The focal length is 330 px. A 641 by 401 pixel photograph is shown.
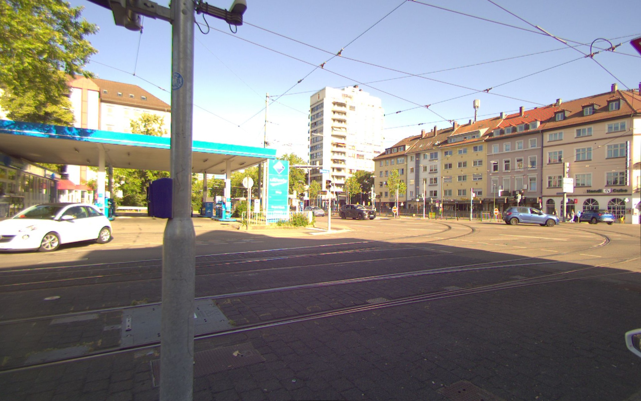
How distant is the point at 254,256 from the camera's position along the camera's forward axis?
8.40 meters

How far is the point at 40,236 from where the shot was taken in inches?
388

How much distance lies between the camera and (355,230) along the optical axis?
1771 cm

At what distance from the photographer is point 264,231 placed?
16.2 metres

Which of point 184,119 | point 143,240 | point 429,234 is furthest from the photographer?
point 429,234

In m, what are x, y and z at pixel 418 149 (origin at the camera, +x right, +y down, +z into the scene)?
(22.44, -12.08, 76.84)

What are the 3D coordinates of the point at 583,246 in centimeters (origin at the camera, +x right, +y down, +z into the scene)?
(897, 145, 1132)

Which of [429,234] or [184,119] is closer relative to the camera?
[184,119]

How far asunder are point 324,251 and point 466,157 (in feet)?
215

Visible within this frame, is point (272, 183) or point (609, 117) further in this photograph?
point (609, 117)

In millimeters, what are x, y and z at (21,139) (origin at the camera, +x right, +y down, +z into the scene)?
(-18000, -3627, 19653)

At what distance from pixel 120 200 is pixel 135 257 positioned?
46.8 m

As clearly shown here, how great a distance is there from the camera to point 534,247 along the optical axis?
1122cm

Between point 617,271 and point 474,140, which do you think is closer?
point 617,271

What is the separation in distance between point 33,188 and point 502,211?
40.5 m

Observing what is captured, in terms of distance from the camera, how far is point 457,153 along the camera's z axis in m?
68.8

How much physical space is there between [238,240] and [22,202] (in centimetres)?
2460

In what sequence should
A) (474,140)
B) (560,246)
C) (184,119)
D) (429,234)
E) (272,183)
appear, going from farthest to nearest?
(474,140) > (272,183) > (429,234) > (560,246) > (184,119)

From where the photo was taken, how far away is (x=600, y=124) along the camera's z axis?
4795 cm

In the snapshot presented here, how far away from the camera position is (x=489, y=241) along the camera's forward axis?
12.6 metres

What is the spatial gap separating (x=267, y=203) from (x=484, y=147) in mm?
56940

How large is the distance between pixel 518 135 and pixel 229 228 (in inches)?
2300

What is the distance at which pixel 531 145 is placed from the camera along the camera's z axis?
5597 centimetres
